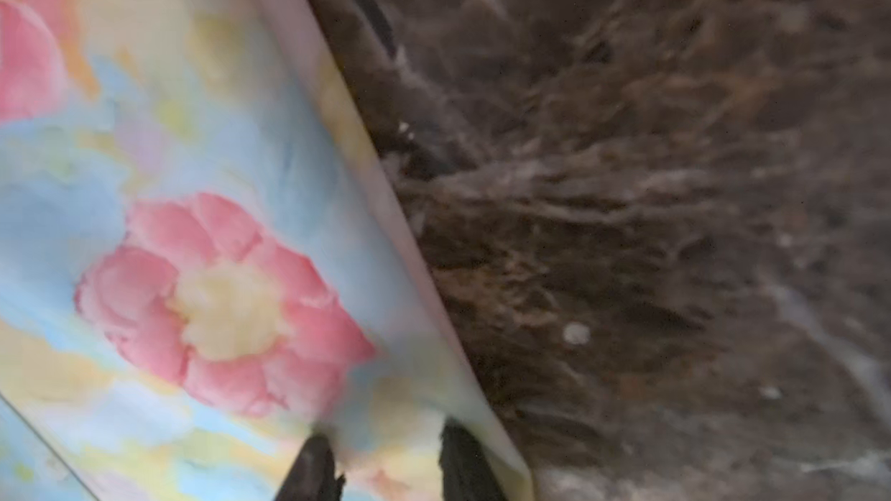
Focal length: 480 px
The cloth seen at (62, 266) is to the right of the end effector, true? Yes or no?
no
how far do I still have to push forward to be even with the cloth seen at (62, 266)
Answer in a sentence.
In the pointing direction, the distance still to close between the jaws and the cloth seen at (62, 266) is 16 mm.
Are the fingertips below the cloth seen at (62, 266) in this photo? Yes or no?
Yes.
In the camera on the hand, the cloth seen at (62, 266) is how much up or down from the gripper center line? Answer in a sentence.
In the wrist view, the vertical jog that puts the tool tip in line with the cloth seen at (62, 266) is 32 mm up.
